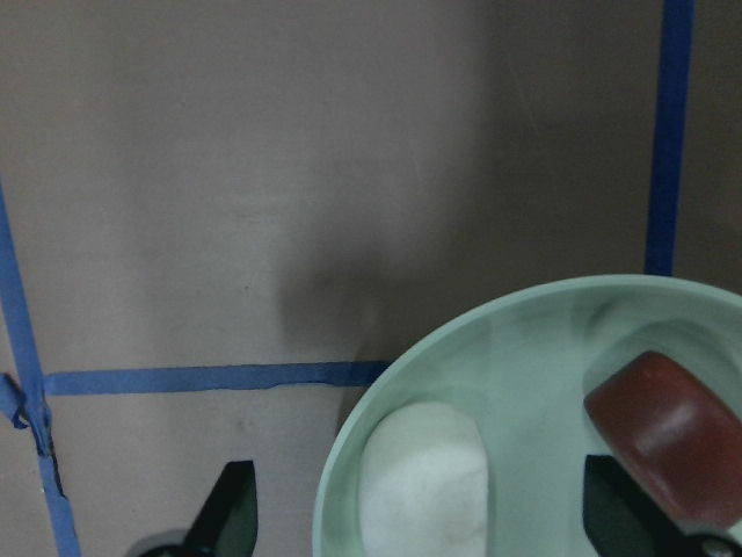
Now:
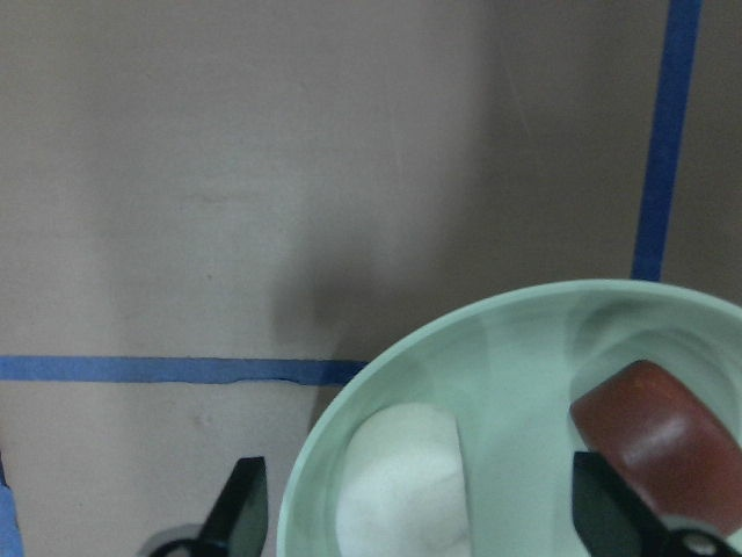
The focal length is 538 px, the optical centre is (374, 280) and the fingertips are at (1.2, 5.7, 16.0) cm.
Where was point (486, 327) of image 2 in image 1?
[497, 326]
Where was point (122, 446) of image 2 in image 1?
[171, 453]
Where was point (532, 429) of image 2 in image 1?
[548, 423]
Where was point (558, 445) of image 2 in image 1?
[573, 436]
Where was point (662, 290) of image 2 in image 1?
[667, 283]
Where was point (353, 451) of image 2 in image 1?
[376, 451]
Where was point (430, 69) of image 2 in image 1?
[442, 79]
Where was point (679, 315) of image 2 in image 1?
[685, 306]
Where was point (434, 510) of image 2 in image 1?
[453, 505]
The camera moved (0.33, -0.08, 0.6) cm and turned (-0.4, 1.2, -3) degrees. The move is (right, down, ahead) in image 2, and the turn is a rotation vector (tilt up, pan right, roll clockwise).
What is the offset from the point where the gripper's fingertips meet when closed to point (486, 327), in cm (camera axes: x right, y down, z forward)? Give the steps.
Same point in image 1: (497, 326)
Lens distortion: small
Without the rotation = (497, 326) rotated by (0.4, -1.2, 3) degrees = (483, 328)
Disparity in x = 483 - 486 = -3 px, too small to triangulate
Depth by eye ≈ 17.2 cm
Right of the camera = (x - centre x) · depth / focal length = (486 - 374) · 17.2 / 538 = 3.6 cm
Down from the camera = (y - centre y) · depth / focal length = (327 - 280) · 17.2 / 538 = 1.5 cm
Offset = (right, down, depth) - fingertips = (3.6, 1.5, 17.2) - (1.2, 5.7, 16.0) = (2.4, -4.2, 1.2) cm
Is that point where the fingertips would close? no
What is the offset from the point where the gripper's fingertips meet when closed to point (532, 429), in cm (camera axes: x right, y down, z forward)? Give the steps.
Same point in image 1: (548, 423)
Lens distortion: small
Without the rotation = (548, 423) rotated by (0.4, -1.2, 3) degrees = (528, 427)
Disparity in x = 528 - 532 = -4 px, too small to triangulate
Depth by eye ≈ 19.0 cm
Right of the camera = (x - centre x) · depth / focal length = (532 - 374) · 19.0 / 538 = 5.6 cm
Down from the camera = (y - centre y) · depth / focal length = (429 - 280) · 19.0 / 538 = 5.3 cm
Offset = (right, down, depth) - fingertips = (5.6, 5.3, 19.0) - (1.2, 5.7, 16.0) = (4.4, -0.4, 3.0) cm
Is that point where the fingertips would close? no
